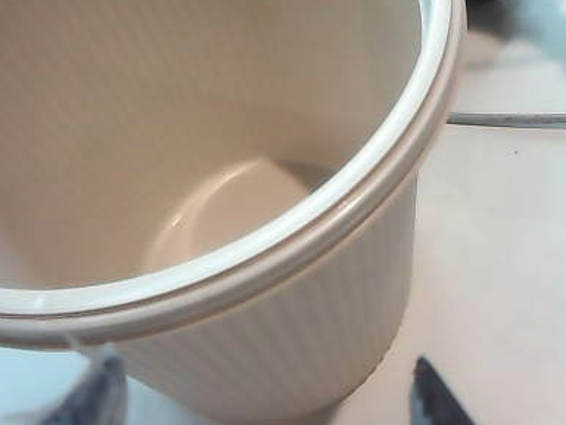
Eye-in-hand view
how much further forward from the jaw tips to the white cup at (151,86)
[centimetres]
Approximately 30.3 cm.

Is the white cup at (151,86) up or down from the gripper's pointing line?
Down.

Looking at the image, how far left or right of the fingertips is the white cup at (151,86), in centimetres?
Left by 10.4 cm.

